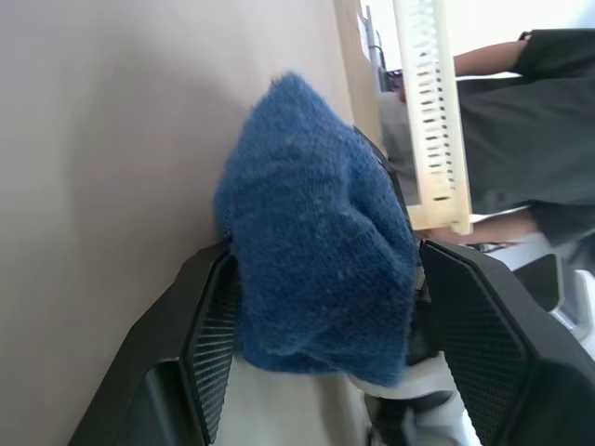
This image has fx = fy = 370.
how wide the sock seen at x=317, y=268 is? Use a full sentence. Width-wise, the sock seen at x=317, y=268 comes in at 0.043 m.
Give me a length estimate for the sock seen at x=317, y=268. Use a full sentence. At full length, the sock seen at x=317, y=268 measures close to 0.078 m.
